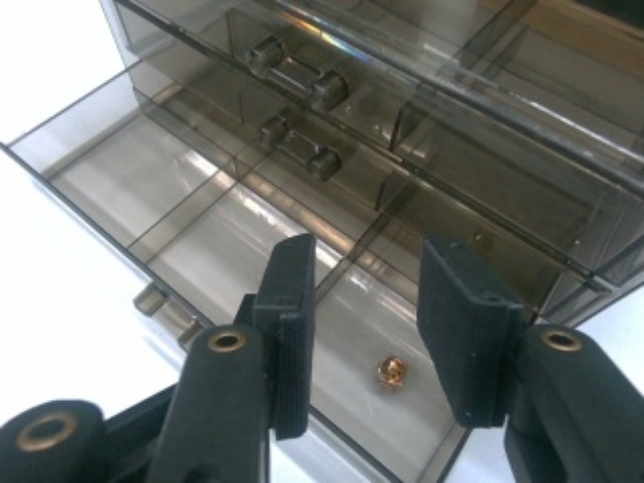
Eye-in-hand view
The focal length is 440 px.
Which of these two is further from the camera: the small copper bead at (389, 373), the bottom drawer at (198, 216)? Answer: the bottom drawer
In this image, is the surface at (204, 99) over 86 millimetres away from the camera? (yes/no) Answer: yes
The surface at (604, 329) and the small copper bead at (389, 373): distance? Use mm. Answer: ~103 millimetres
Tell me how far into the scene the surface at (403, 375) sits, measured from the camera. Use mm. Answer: ~170 millimetres
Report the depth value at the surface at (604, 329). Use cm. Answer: ~19.3 centimetres
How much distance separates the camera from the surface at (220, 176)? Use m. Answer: ~0.221 metres
